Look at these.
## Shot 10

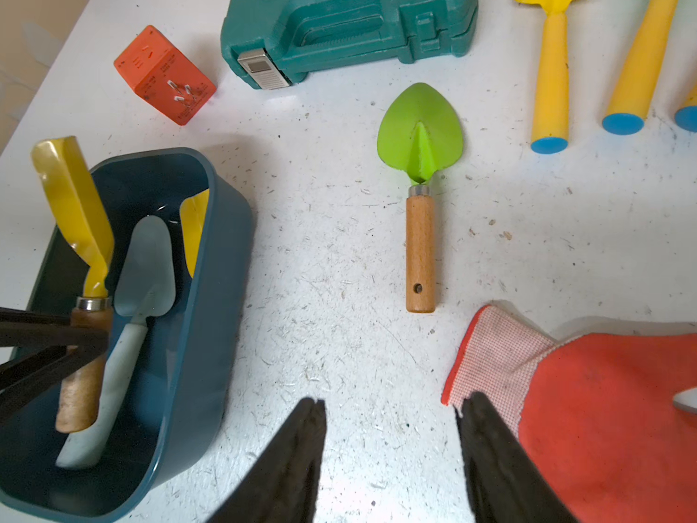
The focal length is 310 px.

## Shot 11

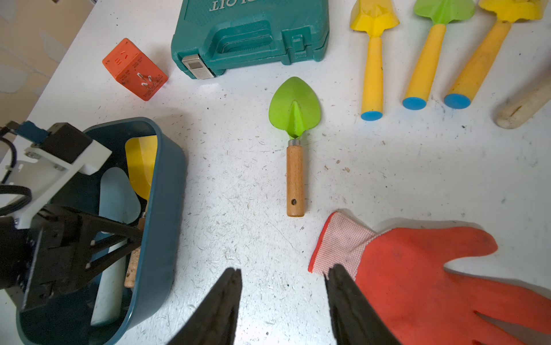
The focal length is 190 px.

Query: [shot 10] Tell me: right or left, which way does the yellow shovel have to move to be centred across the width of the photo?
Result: right
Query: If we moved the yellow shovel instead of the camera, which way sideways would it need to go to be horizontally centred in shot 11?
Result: left
